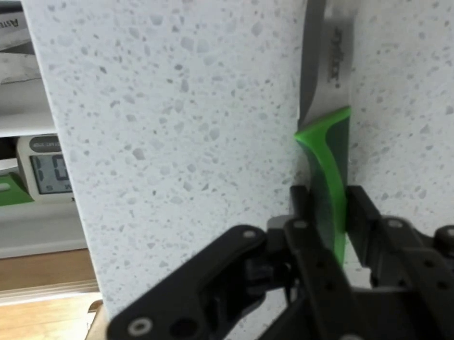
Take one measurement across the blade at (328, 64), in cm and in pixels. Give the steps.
Physical span ≈ 2.1 cm
Endpoints: (301, 62), (351, 66)
Span in the image = √((351 − 301)² + (66 − 62)²) = 50 px
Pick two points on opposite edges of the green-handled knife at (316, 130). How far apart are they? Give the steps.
Physical span ≈ 2.1 cm
Endpoints: (298, 130), (348, 132)
Span in the image = √((348 − 298)² + (132 − 130)²) = 50 px
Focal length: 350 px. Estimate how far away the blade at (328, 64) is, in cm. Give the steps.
Distance = focal length × physical span ÷ span in the image = 350 × 2.1 ÷ 50 = 14.7 cm
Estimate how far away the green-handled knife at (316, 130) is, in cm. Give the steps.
Distance = focal length × physical span ÷ span in the image = 350 × 2.1 ÷ 50 = 14.7 cm
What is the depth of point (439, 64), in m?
0.160
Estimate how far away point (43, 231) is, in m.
0.296
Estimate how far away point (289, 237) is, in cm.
12.0
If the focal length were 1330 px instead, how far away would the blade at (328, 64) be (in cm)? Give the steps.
Distance = focal length × physical span ÷ span in the image = 1330 × 2.1 ÷ 50 = 55.9 cm
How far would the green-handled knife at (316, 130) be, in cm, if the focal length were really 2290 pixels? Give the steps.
Distance = focal length × physical span ÷ span in the image = 2290 × 2.1 ÷ 50 = 96.2 cm
